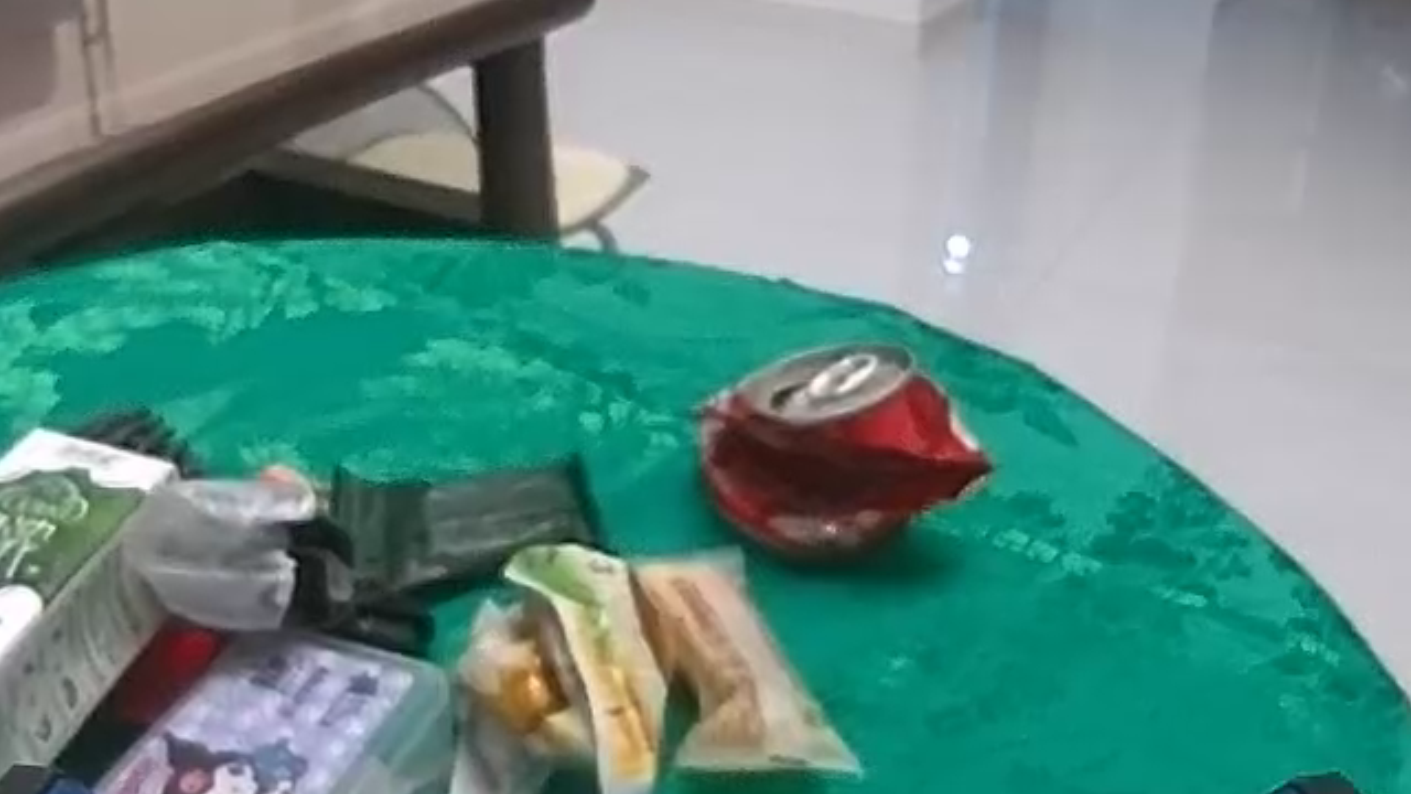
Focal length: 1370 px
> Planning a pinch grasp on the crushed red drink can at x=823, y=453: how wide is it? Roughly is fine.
Just about 8 centimeters.
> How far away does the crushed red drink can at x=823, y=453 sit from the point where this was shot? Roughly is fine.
I'd say 39 centimeters.
